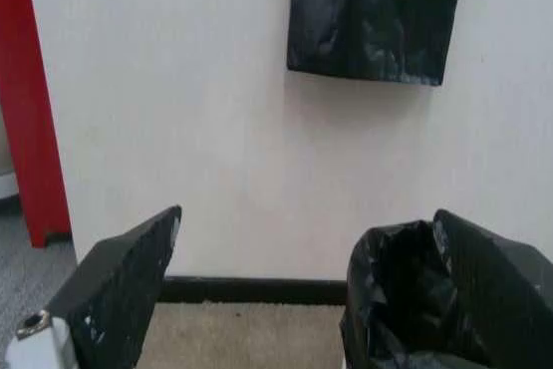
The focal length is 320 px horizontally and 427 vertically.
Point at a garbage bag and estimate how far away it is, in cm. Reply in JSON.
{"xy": [356, 27], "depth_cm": 48.2}
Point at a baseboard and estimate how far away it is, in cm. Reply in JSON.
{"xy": [178, 288], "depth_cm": 71.0}
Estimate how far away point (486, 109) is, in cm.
63.5
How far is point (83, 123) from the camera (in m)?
0.56
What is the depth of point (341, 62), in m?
0.49
